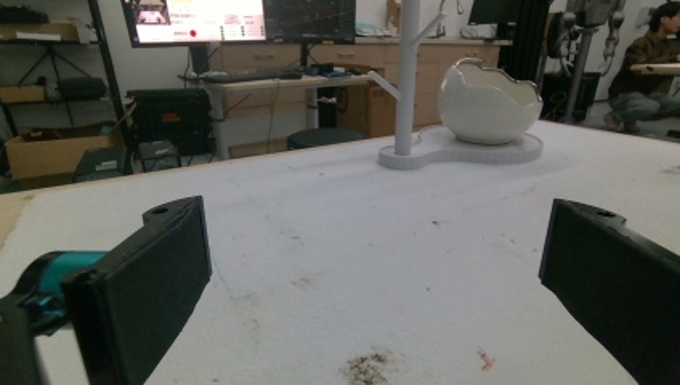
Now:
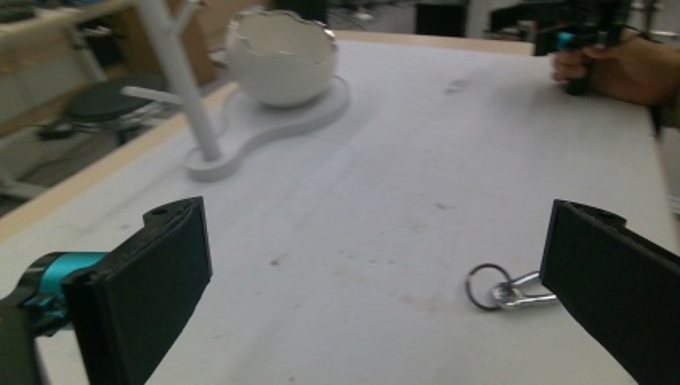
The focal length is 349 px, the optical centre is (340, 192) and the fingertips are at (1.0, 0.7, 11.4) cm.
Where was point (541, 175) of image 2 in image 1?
out of view
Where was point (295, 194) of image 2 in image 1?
[467, 193]
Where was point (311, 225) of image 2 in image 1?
[477, 212]
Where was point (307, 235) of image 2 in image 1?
[471, 216]
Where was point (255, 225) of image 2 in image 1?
[424, 199]
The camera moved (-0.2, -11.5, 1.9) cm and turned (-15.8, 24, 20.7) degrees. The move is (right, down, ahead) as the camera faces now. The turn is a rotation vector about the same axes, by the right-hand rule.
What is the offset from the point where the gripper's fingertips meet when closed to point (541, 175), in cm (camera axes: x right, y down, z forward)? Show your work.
Same point in image 1: out of view, so can't triangulate
Estimated depth ≈ 31.6 cm
Right of the camera = (x - centre x) · depth / focal length = (541 - 340) · 31.6 / 349 = 18.2 cm
Down from the camera = (y - centre y) · depth / focal length = (175 - 192) · 31.6 / 349 = -1.5 cm
Offset = (right, down, depth) - fingertips = (18.2, -1.5, 31.6) - (1.0, 0.7, 11.4) = (17.2, -2.2, 20.2) cm
Would the fingertips close on that exact spot? no
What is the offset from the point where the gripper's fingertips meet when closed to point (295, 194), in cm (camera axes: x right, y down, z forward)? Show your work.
Same point in image 1: (467, 193)
Lens distortion: small
Corrected for the turn = (467, 193) rotated by (15.8, -24, -20.7) degrees = (295, 79)
Shift in y = 79 - 194 = -115 px
Pixels from centre = 79 - 192 = -113 px
Depth = (focal length · move down - pixels from centre · move ahead) / shift = (349 · (-11.5) - (-113) · 1.9) / (-115) = (-4013.5 - (-214.7)) / (-115) = -3798.8 / (-115) = 33.0 cm
Right of the camera = (x - centre x) · depth / focal length = (295 - 340) · 33.0 / 349 = -4.3 cm
Down from the camera = (y - centre y) · depth / focal length = (194 - 192) · 33.0 / 349 = 0.2 cm
Offset = (right, down, depth) - fingertips = (-4.3, 0.2, 33.0) - (1.0, 0.7, 11.4) = (-5.3, -0.5, 21.6) cm
Would the fingertips close on that exact spot? no
